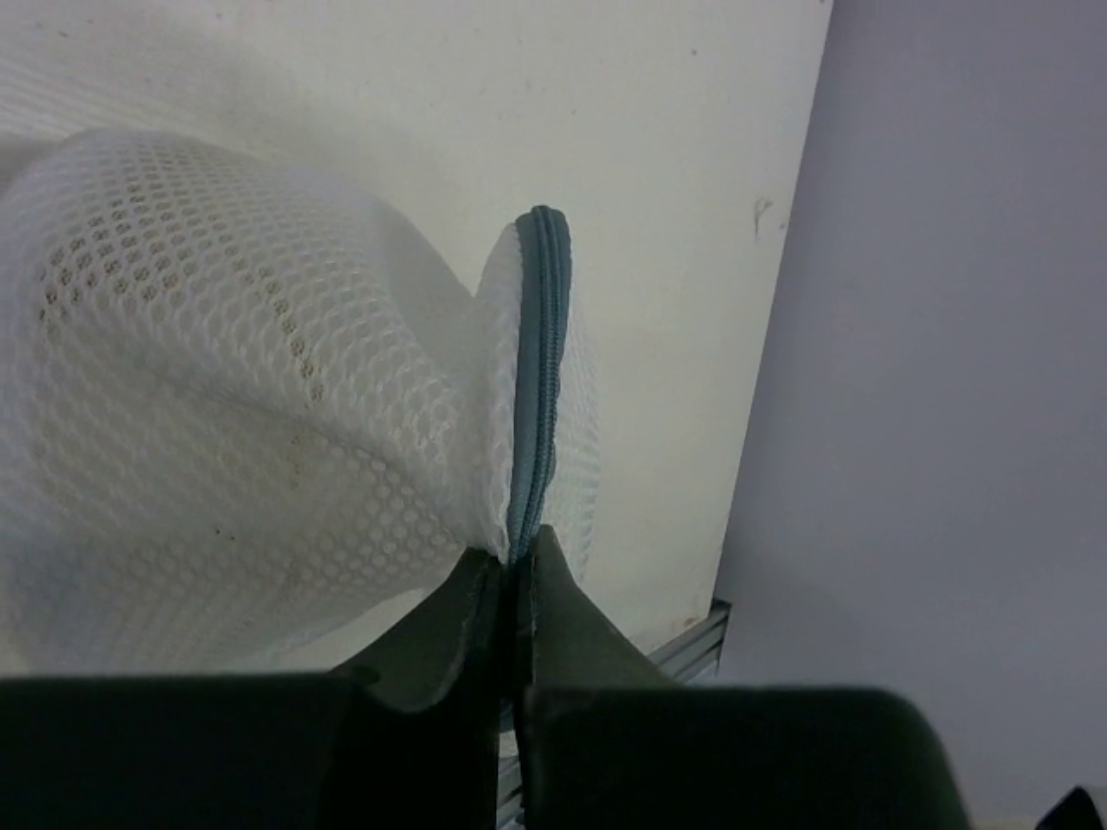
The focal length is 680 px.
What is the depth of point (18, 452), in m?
0.145
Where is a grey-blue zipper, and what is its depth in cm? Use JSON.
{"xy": [542, 365], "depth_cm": 13.0}
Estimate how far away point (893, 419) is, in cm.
72.4
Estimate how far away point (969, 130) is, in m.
0.685
